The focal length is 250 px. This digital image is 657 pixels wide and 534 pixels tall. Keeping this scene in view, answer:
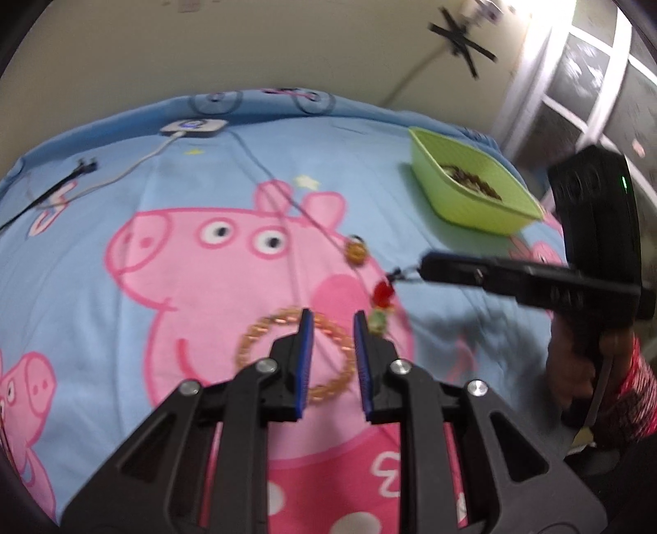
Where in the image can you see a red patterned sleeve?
(632,394)

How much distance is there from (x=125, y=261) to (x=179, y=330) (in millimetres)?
79

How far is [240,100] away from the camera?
0.310 m

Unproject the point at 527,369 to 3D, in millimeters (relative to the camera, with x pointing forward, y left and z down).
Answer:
(154, -168, 94)

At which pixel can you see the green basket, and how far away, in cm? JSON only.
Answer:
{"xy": [427, 173], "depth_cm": 26.3}

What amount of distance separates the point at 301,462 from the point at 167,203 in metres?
0.228

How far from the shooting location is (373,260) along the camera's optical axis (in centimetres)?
19.8

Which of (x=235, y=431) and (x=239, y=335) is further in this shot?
(x=239, y=335)

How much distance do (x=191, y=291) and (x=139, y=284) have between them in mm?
43

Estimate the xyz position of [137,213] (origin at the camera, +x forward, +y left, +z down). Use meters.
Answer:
(0.177, 0.177, -0.042)

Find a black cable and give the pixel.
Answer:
[62, 185]

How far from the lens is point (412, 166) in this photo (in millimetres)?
323

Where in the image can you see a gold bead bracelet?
(253, 334)

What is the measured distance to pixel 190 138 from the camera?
0.276m

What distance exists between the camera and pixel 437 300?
18.3 cm

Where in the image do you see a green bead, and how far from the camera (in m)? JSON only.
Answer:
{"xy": [378, 319], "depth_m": 0.160}

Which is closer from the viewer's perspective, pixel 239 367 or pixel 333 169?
pixel 239 367

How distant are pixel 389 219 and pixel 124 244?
0.791 ft

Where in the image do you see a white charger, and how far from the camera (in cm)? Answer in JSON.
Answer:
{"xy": [193, 127], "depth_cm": 28.2}

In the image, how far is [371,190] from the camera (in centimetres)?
26.5

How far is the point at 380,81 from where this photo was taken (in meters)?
0.386

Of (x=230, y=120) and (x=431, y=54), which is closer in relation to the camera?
(x=230, y=120)

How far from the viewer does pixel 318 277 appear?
0.178 m
